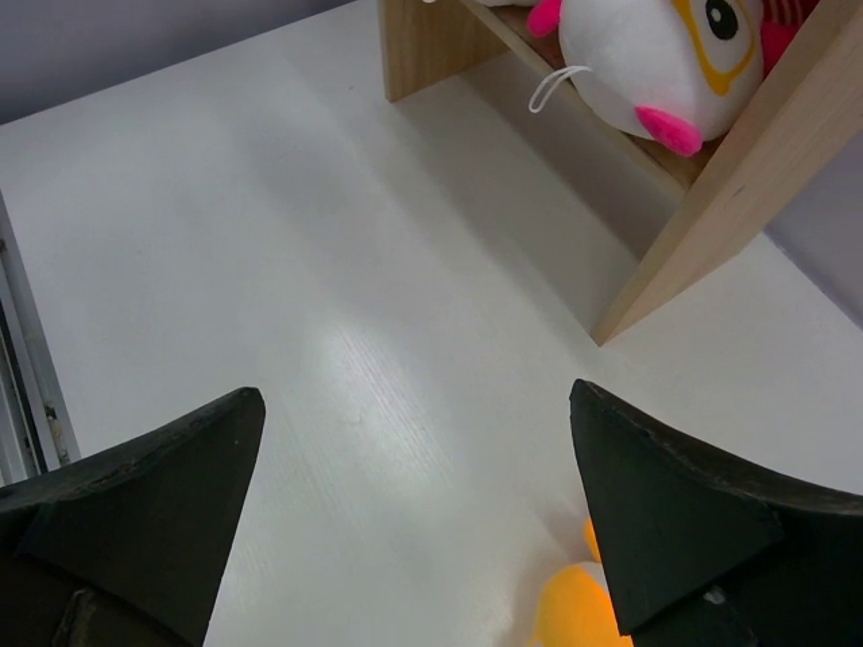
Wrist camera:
Input: From the wrist camera's view, if the gripper slides right, is it moving toward or away from the white-faced stuffed toy located at 669,70?
a: away from b: toward
Output: b
Input: Left or right: which direction should I push the shelf board located at 676,174 to widen its gap from the photo's centre line?
a: left b: right
Output: b
Input: Someone facing the camera is told to glance toward the shelf board located at 676,174. With 12 o'clock straight ahead, should they glance nearer 9 o'clock or 3 o'clock?
a: 3 o'clock b: 9 o'clock
Output: b
